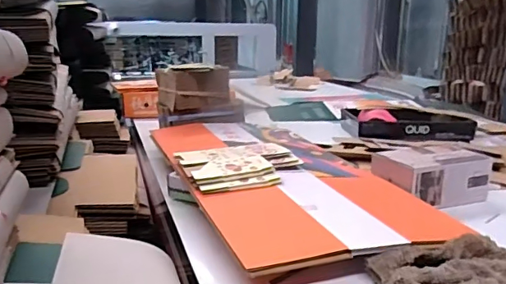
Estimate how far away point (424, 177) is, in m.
1.004
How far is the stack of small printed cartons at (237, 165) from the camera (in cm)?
102.1
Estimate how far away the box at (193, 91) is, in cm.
145.9
